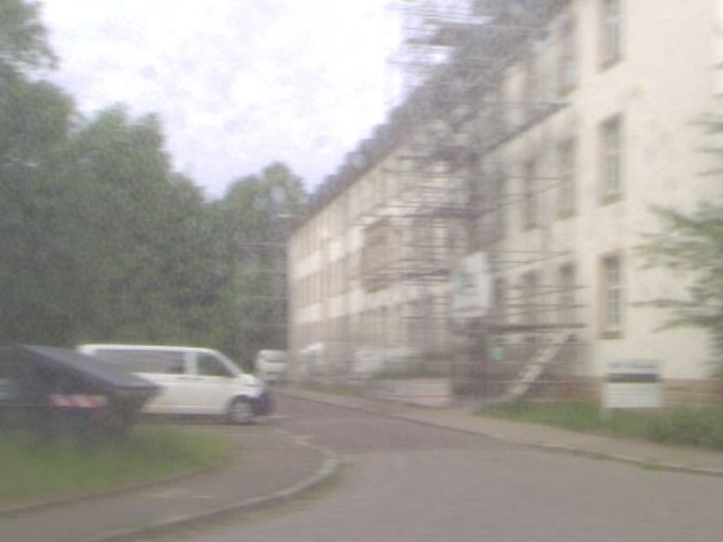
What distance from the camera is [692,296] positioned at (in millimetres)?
24039

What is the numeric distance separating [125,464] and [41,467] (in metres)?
1.37

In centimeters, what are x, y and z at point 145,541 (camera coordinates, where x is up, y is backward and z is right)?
(-246, -977, -204)

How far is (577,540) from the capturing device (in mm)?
8789

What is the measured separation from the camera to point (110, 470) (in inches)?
494

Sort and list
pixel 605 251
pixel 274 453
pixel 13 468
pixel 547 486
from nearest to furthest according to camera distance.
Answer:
pixel 13 468, pixel 547 486, pixel 274 453, pixel 605 251

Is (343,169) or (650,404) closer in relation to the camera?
(650,404)

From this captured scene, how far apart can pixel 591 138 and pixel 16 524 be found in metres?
22.9

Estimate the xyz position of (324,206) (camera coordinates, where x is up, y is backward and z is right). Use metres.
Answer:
(4.18, -72.15, -2.54)

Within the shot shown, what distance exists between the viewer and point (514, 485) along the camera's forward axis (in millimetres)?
12981

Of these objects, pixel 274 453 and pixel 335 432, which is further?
pixel 335 432

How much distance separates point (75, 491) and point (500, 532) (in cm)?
496

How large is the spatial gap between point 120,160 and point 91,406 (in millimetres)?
43575

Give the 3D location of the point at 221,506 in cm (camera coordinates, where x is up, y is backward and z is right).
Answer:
(-244, -1118, -151)

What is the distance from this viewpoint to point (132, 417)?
45.3ft

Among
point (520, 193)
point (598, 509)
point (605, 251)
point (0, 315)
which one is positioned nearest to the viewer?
point (598, 509)

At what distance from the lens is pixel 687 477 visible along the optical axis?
1510 centimetres

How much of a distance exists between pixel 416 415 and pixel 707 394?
955 cm

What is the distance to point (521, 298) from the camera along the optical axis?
34800mm

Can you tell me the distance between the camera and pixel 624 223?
27.6 metres

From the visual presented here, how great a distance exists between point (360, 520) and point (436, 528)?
0.99m

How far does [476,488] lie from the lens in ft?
41.8

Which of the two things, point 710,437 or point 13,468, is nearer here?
point 13,468
